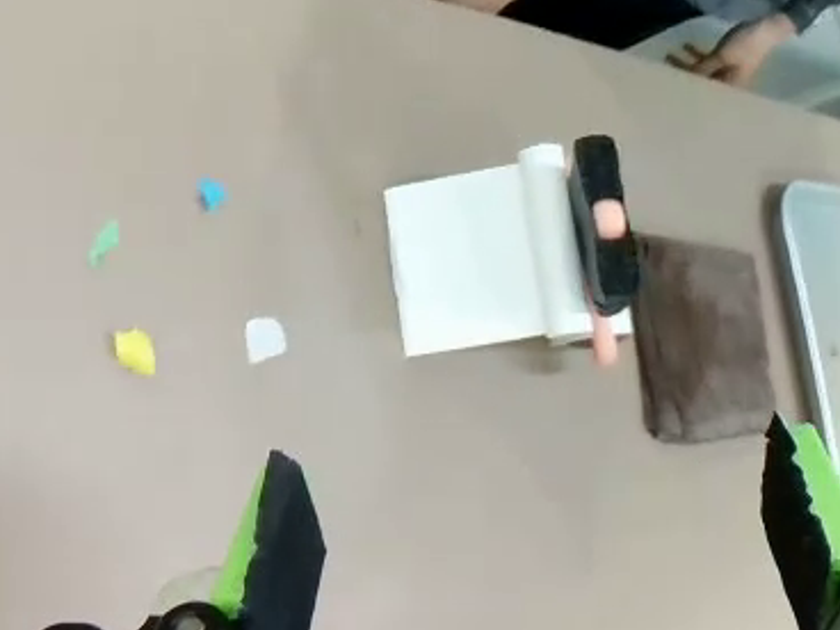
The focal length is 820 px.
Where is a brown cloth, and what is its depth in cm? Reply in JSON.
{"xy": [695, 313], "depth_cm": 65.6}
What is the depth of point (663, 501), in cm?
59.2
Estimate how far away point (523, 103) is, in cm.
59.4
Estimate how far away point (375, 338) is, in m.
0.465
